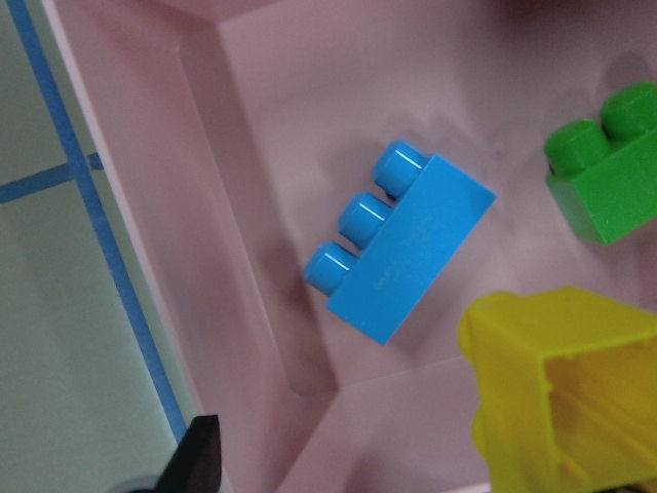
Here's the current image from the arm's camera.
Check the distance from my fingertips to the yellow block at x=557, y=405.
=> 59 mm
